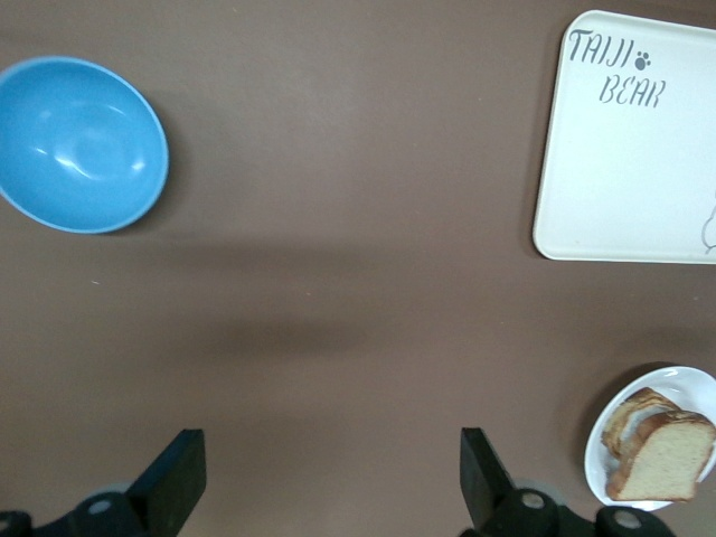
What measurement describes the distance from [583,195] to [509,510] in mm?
483

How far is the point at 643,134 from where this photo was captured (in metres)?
0.499

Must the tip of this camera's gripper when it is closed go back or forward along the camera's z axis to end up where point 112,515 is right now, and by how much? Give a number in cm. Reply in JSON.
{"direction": "back", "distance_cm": 6.4}

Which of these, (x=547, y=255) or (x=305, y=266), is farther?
(x=547, y=255)

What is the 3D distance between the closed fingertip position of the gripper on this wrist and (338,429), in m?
0.365

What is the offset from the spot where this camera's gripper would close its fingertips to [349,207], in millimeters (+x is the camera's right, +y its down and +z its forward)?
(-2, -131, 286)

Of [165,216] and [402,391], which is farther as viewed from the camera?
[402,391]

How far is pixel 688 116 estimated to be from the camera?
0.505 metres

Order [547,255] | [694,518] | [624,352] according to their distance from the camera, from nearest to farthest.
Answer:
[547,255] < [624,352] < [694,518]

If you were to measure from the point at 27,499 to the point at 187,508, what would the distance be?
461 mm

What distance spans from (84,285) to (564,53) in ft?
1.774

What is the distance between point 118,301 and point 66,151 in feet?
0.473

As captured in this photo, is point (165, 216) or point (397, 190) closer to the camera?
point (165, 216)

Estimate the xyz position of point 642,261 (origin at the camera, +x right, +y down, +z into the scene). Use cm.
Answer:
(35.4, -1.5, 54.2)

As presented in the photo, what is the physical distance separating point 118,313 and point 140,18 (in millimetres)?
272

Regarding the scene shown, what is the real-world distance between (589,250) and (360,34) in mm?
358

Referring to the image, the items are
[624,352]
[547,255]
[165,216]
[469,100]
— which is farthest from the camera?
[624,352]

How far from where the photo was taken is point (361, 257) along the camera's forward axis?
466 millimetres

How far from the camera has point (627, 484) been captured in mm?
565

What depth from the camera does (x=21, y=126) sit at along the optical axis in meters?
0.348

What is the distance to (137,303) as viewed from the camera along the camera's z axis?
428 mm

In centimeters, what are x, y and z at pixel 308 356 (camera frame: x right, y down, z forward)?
(-5.9, 9.2, 47.9)

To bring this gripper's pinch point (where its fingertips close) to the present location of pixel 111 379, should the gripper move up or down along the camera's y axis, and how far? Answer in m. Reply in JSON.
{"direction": "down", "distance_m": 0.047}

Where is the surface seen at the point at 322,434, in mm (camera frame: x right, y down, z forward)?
(-46, 189, 506)

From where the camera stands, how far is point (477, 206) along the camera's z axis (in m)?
0.480

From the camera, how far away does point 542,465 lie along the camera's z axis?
589 millimetres

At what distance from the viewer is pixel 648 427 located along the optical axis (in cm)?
53.8
